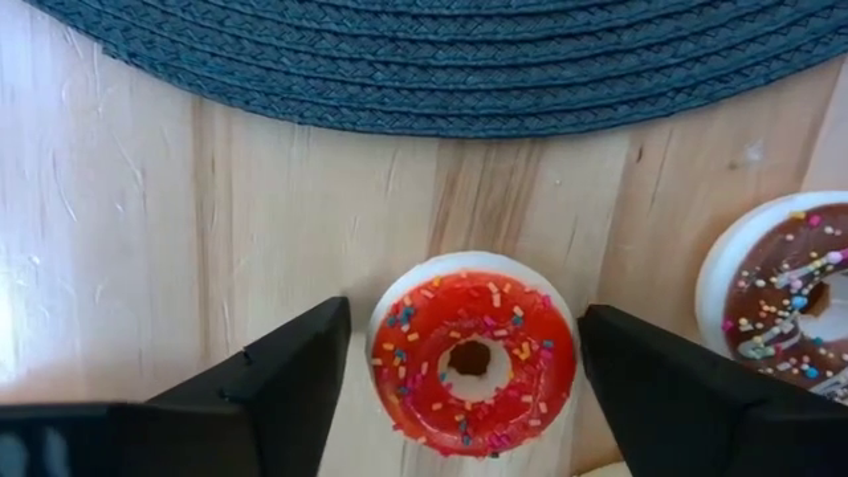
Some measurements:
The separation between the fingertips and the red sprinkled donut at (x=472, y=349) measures 0.01 metres.
